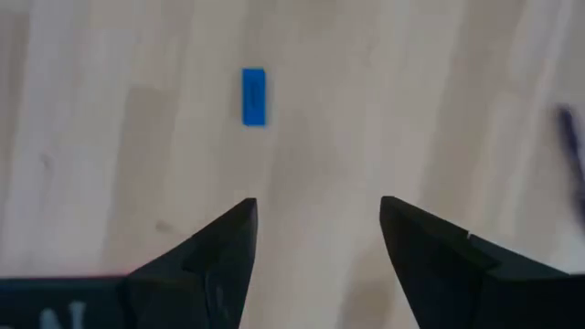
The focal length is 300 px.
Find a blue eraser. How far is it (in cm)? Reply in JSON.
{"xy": [254, 96], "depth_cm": 26.0}
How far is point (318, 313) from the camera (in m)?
0.28
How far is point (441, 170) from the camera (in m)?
0.27
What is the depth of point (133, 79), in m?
0.26
